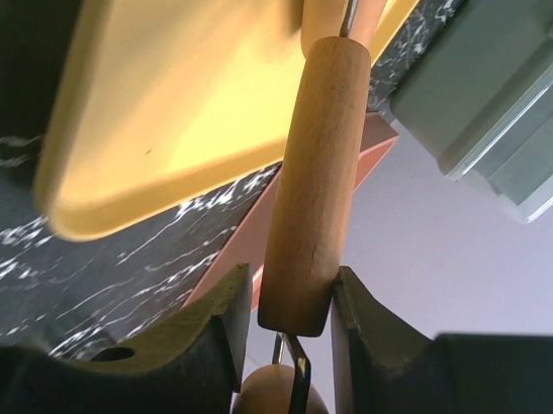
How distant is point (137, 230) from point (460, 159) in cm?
36.4

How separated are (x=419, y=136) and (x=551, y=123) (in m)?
0.137

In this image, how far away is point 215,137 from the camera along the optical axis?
21.4cm

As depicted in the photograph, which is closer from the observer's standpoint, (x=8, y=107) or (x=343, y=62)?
(x=8, y=107)

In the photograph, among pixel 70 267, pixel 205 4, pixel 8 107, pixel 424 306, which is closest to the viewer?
pixel 8 107

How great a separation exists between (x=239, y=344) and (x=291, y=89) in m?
0.173

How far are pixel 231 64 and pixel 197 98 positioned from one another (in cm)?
1.9

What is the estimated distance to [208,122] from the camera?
0.198m

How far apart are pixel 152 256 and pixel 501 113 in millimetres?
367

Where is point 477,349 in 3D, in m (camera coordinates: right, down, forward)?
(0.015, 0.011, 0.032)

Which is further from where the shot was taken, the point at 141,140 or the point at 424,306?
the point at 424,306

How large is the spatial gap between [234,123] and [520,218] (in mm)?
392

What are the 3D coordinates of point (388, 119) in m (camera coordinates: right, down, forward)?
(0.148, -0.115, 0.570)

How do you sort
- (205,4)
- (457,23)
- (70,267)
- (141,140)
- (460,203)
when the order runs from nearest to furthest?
1. (205,4)
2. (141,140)
3. (70,267)
4. (457,23)
5. (460,203)

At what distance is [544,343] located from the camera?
32mm

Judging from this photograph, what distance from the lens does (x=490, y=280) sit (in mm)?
690

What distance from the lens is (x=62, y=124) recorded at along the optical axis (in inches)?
4.57

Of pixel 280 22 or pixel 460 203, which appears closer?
pixel 280 22

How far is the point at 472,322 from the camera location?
2.362 feet

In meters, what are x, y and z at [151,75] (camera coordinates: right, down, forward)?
(-0.039, -0.042, 0.144)

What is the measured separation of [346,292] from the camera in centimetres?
10.8

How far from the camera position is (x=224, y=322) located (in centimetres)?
9.2

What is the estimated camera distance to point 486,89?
44.0cm
